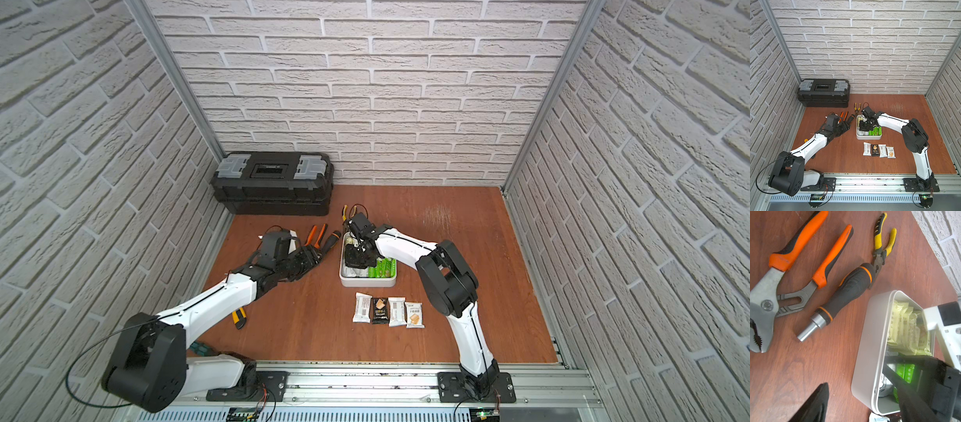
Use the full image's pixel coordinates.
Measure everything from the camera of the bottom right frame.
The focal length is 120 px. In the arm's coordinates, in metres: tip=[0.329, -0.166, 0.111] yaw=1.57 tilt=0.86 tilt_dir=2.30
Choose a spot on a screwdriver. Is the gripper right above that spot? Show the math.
Screwdriver: at (844, 297)
Spot straight below the gripper: (820, 359)
Error right in the picture: about 0.022 m
Error up in the picture: about 0.083 m
Picture right, in the arm's axes = (cos(yaw), sin(yaw)) = (cos(1.57), sin(1.57)) = (0.001, 1.000)
Picture up, in the arm's axes = (-sin(yaw), cos(yaw)) = (-1.000, 0.001)
Move = error right * picture right + error up * picture up = 0.022 * (0.001, 1.000) + 0.083 * (-1.000, 0.001) = (-0.083, 0.022) m
New position = tip + move = (0.329, -0.166) + (-0.083, 0.022) = (0.246, -0.144) m
Length of the move = sqrt((-0.083)^2 + 0.022^2) = 0.086 m
Lined up (within 0.02 m)? 0.086 >= 0.02, so no
